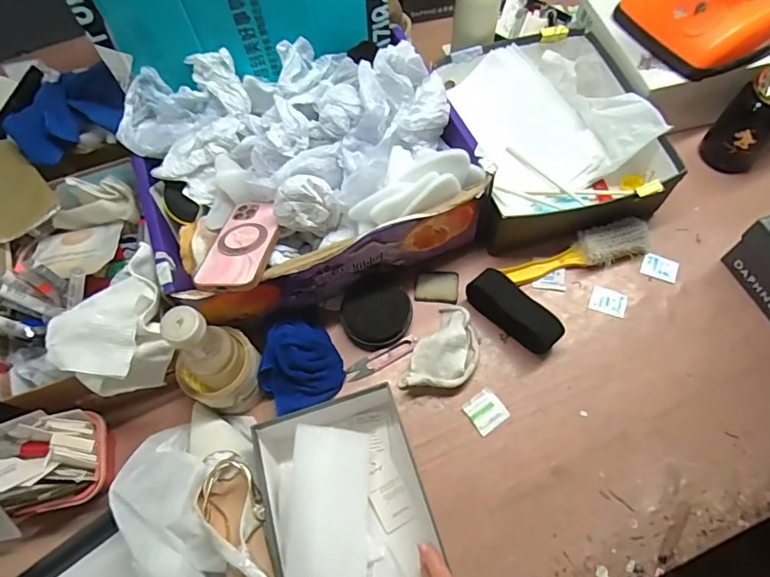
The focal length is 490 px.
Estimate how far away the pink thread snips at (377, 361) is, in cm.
64.3
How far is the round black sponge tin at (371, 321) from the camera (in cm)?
64.5
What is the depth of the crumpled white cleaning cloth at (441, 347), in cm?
61.8
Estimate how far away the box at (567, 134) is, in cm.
72.2
